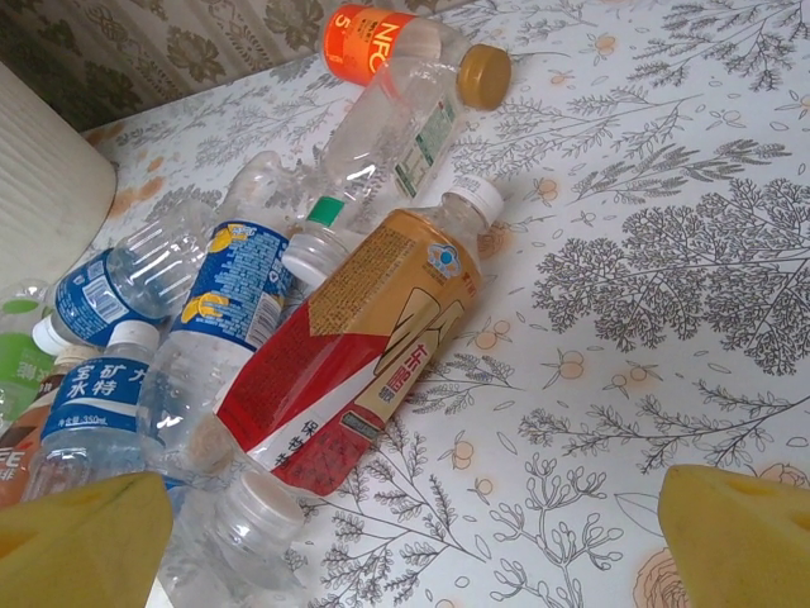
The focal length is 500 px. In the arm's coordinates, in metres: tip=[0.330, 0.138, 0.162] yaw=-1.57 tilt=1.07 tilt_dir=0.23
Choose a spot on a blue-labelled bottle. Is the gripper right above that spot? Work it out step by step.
Blue-labelled bottle: at (233, 297)
Going straight down, the gripper lands at: (549, 566)
Error right in the image ≈ -0.145 m
Error up in the image ≈ 0.141 m
Image right, in the arm's axes = (cos(yaw), sin(yaw)) = (cos(-1.57), sin(-1.57)) = (0.001, -1.000)
Image up, in the arm's axes = (-sin(yaw), cos(yaw)) = (1.000, 0.001)
Move = error right × image right + error up × image up = -0.145 × (0.001, -1.000) + 0.141 × (1.000, 0.001) = (0.141, 0.145) m
Target = tip + move = (0.330, 0.138) + (0.141, 0.145) = (0.471, 0.283) m
Length of the move = √(0.141² + 0.145²) = 0.202 m
Lined up (within 0.02 m)? 0.202 ≥ 0.02, so no
